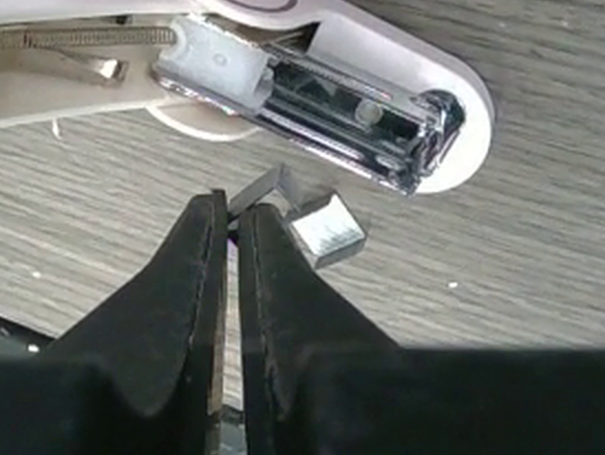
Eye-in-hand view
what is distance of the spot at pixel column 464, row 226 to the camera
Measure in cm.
~18.0 cm.
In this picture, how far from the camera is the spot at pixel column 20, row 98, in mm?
~134 mm.
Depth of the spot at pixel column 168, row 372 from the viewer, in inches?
~3.1 in.
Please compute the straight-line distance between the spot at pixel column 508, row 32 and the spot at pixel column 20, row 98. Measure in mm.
~86 mm.
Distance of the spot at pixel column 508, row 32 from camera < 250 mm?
Yes.
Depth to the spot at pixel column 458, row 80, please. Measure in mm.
~156 mm.
